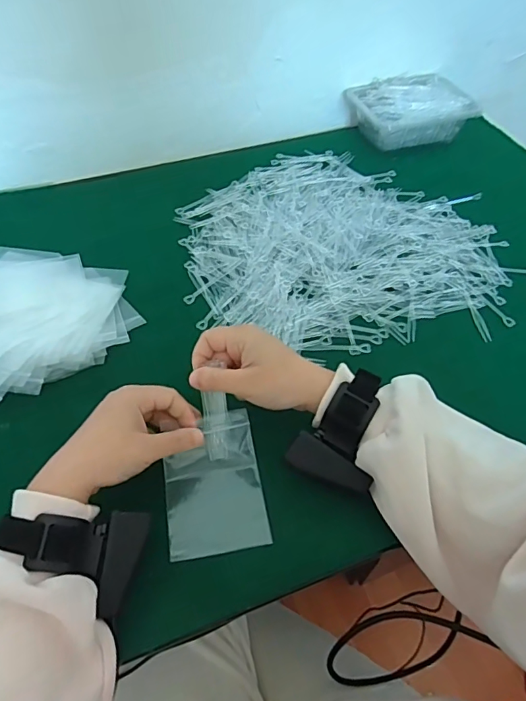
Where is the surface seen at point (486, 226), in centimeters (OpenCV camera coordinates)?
(29.0, -16.1, 62.1)

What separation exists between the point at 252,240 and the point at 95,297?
199 millimetres

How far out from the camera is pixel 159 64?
2.150ft

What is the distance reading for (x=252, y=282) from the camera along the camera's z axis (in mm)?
553

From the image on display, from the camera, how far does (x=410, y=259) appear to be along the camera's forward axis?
1.897 ft

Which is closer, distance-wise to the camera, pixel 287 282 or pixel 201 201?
pixel 287 282

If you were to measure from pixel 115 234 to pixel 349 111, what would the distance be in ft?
1.39

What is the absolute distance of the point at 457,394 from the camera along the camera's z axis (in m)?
0.56

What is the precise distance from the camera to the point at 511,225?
630 mm

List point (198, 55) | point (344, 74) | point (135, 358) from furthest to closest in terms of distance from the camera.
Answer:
point (344, 74), point (198, 55), point (135, 358)

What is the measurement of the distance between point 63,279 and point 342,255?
1.070 ft

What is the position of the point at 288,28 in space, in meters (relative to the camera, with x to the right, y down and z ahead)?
(0.034, -0.437, 0.647)

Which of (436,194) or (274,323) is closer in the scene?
(274,323)

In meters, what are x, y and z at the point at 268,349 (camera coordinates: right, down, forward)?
(0.005, -0.001, 0.399)

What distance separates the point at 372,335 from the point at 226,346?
18.1 centimetres

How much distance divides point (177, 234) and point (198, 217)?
4.3 centimetres

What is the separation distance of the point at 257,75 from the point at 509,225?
0.41 m

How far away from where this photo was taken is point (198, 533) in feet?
1.29

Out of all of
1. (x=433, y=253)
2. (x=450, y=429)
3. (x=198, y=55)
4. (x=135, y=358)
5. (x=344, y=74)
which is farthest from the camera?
(x=344, y=74)

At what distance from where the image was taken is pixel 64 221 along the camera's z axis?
634mm

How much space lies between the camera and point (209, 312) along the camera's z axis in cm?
53.3

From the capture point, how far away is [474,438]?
38.7cm

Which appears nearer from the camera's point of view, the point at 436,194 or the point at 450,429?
the point at 450,429
